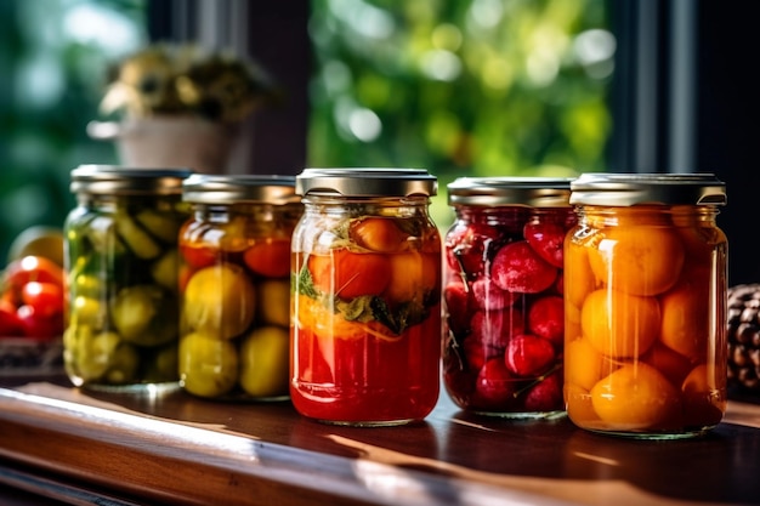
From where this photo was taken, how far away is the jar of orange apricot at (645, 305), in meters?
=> Roughly 0.936m.
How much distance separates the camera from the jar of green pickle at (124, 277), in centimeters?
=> Roughly 111.8cm.
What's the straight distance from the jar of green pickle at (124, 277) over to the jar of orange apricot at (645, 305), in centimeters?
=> Roughly 34.0cm.
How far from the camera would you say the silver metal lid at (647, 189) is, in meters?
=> Roughly 0.929m.
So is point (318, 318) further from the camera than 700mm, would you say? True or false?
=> True.
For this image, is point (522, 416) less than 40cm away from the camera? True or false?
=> False.
